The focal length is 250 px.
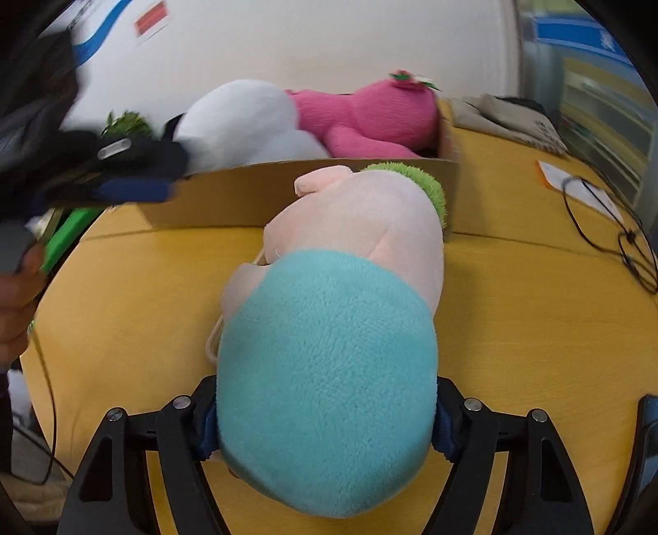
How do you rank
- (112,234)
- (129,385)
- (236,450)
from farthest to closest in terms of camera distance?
(112,234) → (129,385) → (236,450)

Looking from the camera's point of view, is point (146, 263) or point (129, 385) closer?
point (129, 385)

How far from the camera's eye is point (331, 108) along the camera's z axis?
286mm

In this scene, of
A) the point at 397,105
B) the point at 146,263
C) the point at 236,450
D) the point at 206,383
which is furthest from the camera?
the point at 146,263

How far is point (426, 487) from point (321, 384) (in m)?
0.119

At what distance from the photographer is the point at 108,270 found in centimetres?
33.2

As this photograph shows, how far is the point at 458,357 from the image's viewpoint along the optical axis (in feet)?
0.519

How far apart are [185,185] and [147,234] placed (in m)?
0.216

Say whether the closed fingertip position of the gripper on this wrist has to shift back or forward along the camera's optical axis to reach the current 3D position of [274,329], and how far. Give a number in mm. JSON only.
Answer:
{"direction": "back", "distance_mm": 51}

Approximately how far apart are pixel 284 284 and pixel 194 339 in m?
0.171

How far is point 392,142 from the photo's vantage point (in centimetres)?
27.4

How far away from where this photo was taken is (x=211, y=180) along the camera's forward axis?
219mm

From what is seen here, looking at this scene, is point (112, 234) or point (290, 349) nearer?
point (290, 349)

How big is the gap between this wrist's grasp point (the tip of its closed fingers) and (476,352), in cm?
11.2

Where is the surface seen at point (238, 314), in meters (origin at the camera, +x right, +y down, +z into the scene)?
(-0.032, 0.011, 0.089)

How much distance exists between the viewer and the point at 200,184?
0.746 feet

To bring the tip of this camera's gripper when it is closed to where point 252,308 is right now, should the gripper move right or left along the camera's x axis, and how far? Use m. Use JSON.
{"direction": "left", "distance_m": 0.027}

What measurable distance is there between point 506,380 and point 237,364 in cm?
17.4

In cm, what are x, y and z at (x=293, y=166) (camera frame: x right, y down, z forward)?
(-2.7, -9.7, 19.0)

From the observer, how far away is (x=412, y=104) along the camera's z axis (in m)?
0.243

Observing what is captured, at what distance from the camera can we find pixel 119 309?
25.9 cm

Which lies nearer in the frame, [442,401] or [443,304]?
[442,401]

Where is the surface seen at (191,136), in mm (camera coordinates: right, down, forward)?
(-131, -144, 189)

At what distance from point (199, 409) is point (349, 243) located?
0.273ft

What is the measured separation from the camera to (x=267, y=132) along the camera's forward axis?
0.217 metres

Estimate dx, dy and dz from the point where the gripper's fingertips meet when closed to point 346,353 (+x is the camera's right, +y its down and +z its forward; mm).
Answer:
(5, -16, -56)

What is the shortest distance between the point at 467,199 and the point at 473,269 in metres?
0.118
